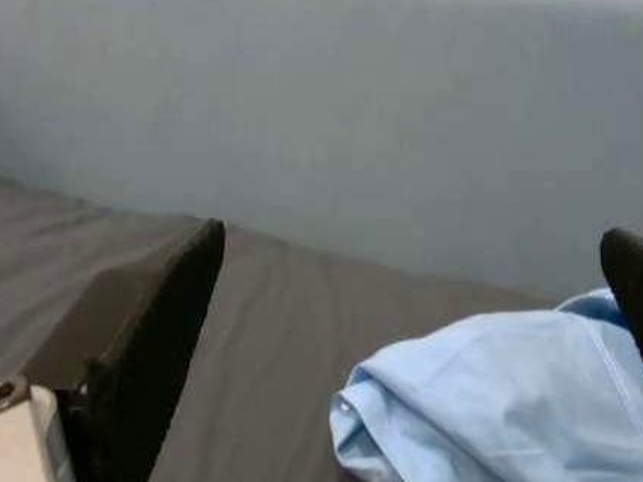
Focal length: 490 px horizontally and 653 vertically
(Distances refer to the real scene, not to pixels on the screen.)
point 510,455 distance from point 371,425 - 11.6 centimeters
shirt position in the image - 541,437
